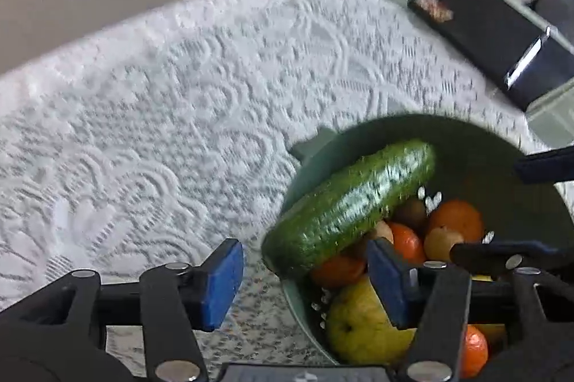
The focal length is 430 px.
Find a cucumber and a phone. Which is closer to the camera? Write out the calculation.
Cucumber: at (345, 206), depth ≈ 22.9 cm
Phone: at (518, 53), depth ≈ 44.7 cm
Comparison: 22.9 < 44.7
Closer to the camera: cucumber
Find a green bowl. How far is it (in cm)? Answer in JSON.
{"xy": [476, 159], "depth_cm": 30.2}
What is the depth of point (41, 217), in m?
0.322
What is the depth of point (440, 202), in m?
0.336
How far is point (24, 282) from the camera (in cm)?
28.5
